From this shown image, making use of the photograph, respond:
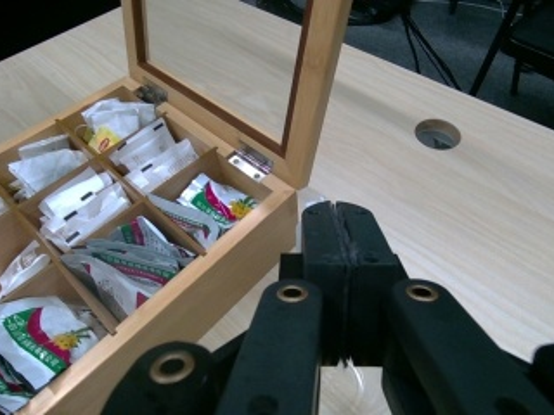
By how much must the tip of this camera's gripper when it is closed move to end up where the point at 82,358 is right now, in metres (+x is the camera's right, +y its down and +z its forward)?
(-0.125, 0.079, 0.107)

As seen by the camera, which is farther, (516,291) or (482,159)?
(482,159)

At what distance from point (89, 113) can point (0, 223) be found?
0.391ft

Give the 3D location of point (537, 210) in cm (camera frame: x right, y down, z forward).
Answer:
(24.5, 0.2, 33.7)

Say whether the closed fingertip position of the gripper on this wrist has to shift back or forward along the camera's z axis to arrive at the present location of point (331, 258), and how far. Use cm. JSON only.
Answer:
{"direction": "back", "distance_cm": 3.1}

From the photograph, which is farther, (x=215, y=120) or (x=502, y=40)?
(x=502, y=40)

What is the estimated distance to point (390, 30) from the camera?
5.486 ft

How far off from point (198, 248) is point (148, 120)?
16.1 cm

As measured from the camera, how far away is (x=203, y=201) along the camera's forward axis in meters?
0.298

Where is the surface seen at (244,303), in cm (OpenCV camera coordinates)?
(-2.5, 7.8, 30.8)

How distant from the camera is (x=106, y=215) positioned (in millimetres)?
279

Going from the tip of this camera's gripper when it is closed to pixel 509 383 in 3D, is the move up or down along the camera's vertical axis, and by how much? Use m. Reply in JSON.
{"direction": "down", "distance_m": 0.017}

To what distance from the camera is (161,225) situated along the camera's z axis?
0.903ft

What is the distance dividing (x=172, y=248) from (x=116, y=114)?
164mm

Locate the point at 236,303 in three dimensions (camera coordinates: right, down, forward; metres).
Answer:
(-0.032, 0.078, 0.309)

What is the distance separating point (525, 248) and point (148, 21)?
0.396 m

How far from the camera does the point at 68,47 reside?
56.6 cm

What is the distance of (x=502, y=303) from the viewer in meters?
0.288

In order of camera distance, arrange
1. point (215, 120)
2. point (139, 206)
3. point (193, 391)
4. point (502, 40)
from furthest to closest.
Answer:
point (502, 40) > point (215, 120) > point (139, 206) > point (193, 391)

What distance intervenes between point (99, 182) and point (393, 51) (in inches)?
61.28

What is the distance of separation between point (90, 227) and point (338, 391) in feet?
0.688

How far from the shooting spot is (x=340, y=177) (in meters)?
0.380

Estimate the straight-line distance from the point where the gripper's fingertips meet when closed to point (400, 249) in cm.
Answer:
23.6

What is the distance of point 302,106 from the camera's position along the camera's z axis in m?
0.245

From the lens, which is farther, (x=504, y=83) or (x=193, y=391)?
(x=504, y=83)

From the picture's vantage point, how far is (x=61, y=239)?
28.2 cm

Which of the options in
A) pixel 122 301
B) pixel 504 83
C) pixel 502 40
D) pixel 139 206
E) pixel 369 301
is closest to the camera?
pixel 369 301
